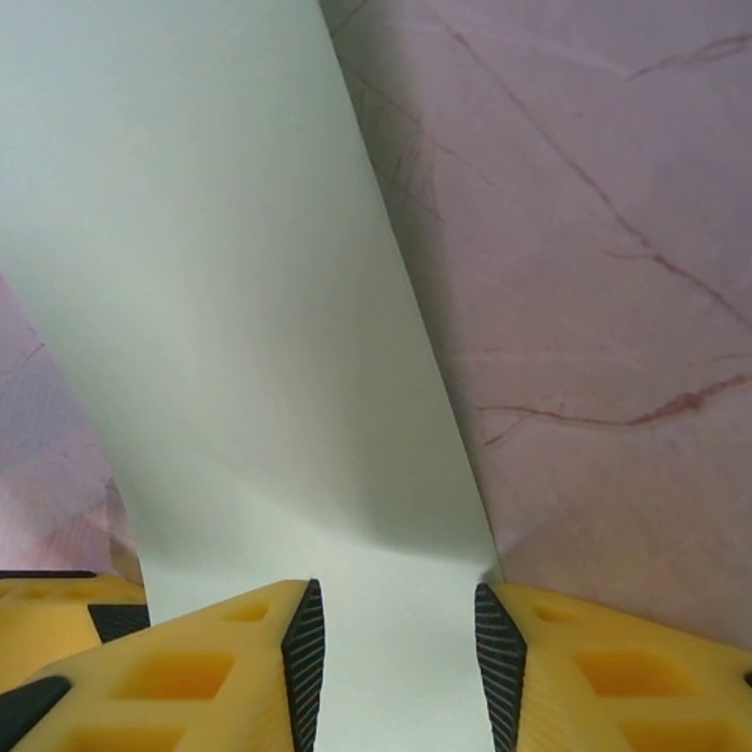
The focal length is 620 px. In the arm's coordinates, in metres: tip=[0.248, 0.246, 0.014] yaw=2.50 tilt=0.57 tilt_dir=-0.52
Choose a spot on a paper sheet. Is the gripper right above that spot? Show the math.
Paper sheet: pixel (155, 165)
Going straight down, the gripper lands at: (425, 581)
Offset right in the image ≈ -0.043 m
Offset up in the image ≈ 0.061 m
Image right, in the arm's axes = (cos(yaw), sin(yaw)) = (cos(2.50), sin(2.50)) = (-0.801, 0.598)
Image up, in the arm's axes = (-sin(yaw), cos(yaw)) = (-0.598, -0.801)
Move = offset right · image right + offset up · image up = -0.043 · (-0.801, 0.598) + 0.061 · (-0.598, -0.801) = (-0.002, -0.075) m
Goal = tip + move = (0.248, 0.246) + (-0.002, -0.075) = (0.246, 0.171) m
Distance to move = √((-0.002)² + (-0.075)²) = 0.075 m
Lined up (within 0.02 m)? 0.075 ≥ 0.02, so no
